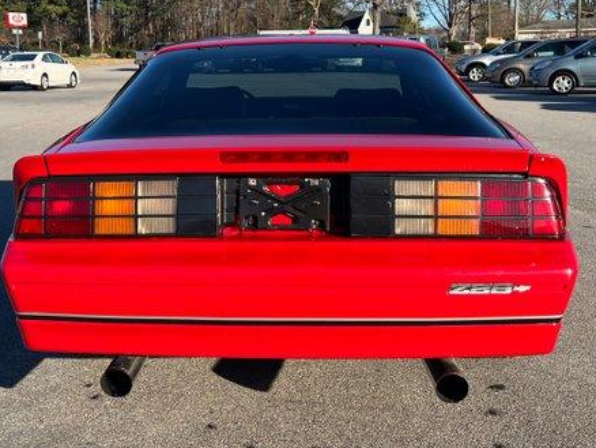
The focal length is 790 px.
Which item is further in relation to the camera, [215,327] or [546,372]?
[546,372]

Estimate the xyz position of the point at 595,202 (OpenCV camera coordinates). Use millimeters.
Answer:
(2696, -206, 7281)

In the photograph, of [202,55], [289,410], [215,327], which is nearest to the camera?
[215,327]

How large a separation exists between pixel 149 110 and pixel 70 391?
1.27 metres

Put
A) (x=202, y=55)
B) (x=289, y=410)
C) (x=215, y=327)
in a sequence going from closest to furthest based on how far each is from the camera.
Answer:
(x=215, y=327), (x=289, y=410), (x=202, y=55)

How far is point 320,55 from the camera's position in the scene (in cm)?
390

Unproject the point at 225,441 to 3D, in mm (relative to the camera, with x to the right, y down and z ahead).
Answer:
(-273, 806, 2987)

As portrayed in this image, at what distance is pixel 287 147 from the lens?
2708mm

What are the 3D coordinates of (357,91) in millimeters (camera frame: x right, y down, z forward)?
(288, -645, 3817)

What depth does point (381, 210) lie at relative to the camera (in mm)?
2687

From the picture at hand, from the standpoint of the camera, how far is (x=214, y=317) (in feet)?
8.73

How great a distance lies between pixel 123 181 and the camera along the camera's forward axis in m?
2.72

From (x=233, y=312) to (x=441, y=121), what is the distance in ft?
4.10

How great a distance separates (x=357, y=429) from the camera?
3.10 m

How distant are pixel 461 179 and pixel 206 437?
1350 mm

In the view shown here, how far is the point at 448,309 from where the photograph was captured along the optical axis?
2664mm

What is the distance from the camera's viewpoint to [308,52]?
3.92 m

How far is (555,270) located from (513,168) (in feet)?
1.20

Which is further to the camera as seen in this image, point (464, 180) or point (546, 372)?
point (546, 372)

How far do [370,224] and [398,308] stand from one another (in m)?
0.29

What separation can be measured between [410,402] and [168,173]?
1437 mm

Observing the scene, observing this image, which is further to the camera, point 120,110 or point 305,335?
point 120,110

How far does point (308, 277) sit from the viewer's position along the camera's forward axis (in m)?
2.61
